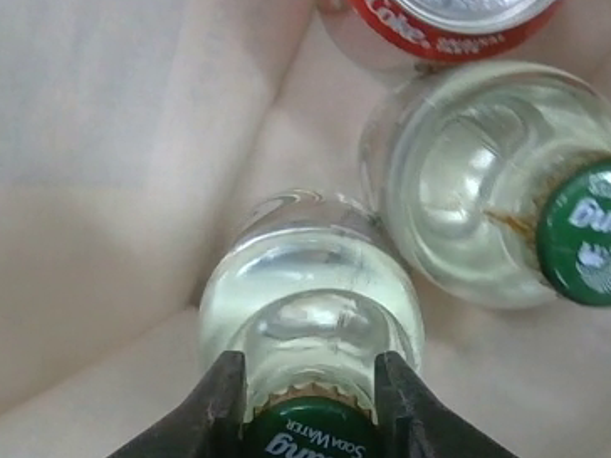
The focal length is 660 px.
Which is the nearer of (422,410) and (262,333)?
(422,410)

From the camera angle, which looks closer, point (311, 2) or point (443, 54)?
point (443, 54)

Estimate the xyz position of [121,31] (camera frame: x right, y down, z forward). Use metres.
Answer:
(-0.055, -0.059, 0.204)

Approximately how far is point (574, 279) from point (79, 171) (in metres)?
0.154

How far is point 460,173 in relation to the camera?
0.168 m

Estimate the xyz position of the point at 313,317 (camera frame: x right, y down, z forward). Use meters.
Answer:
(0.002, 0.019, 0.142)

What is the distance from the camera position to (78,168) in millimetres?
209

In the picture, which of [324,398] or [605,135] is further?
[605,135]

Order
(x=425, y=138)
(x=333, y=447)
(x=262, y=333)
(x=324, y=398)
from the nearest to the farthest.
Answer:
(x=333, y=447) → (x=324, y=398) → (x=262, y=333) → (x=425, y=138)

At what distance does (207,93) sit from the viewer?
0.244 m

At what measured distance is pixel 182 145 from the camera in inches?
9.61

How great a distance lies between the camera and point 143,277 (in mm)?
245

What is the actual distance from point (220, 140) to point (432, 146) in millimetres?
109

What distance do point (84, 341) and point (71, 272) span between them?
2.5cm

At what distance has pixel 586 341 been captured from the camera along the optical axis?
0.186 metres

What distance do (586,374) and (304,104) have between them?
150 mm

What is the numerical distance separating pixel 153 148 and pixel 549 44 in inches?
6.18

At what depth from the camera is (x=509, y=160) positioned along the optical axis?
16.2 centimetres

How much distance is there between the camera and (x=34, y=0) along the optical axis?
0.571 ft

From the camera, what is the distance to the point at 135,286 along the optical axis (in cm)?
24.3

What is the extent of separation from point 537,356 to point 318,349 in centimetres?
9.3

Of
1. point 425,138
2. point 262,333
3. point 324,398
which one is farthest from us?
point 425,138

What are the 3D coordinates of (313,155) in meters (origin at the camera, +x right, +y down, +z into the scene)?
(0.003, -0.030, 0.273)
